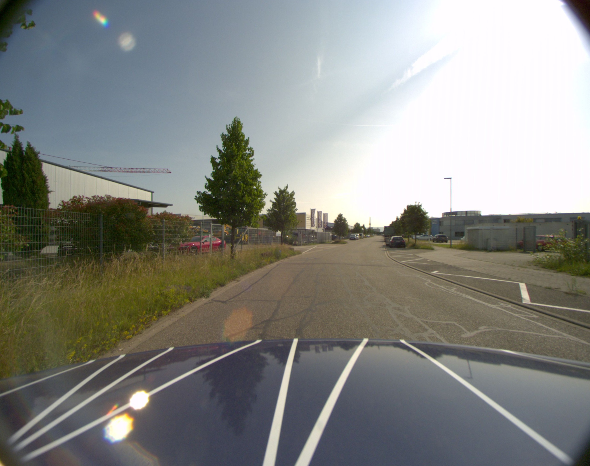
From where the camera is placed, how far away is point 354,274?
8915 mm

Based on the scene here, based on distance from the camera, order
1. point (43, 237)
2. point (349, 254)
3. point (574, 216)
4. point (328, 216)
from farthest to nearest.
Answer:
point (574, 216) → point (328, 216) → point (349, 254) → point (43, 237)

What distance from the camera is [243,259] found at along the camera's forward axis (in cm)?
894

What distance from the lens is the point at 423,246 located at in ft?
81.0

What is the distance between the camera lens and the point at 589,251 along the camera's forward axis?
9.17 meters

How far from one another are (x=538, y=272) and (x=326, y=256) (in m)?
11.0

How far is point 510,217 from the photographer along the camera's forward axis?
2269 inches

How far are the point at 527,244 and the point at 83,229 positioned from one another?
28.7 metres

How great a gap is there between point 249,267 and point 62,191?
26940 millimetres

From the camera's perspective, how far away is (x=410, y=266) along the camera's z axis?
10992mm

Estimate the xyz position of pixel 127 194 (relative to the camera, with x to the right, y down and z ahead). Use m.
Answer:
(-22.36, -5.39, 27.44)

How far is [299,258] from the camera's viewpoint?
14773mm

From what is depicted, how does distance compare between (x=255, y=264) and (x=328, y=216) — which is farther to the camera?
(x=328, y=216)

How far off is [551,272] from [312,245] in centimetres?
2521

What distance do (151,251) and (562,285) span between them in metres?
17.1

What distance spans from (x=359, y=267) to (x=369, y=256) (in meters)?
6.00

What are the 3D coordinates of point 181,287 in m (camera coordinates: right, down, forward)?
(-2.96, 1.33, 5.32)

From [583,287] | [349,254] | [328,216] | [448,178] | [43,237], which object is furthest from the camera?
[328,216]

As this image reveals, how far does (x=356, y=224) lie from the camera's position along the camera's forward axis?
230 ft

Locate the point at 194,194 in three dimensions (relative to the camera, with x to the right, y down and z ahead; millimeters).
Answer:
(-4171, -1669, 8516)

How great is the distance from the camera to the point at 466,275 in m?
8.45

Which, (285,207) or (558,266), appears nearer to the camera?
(558,266)

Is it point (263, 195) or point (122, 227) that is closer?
point (122, 227)
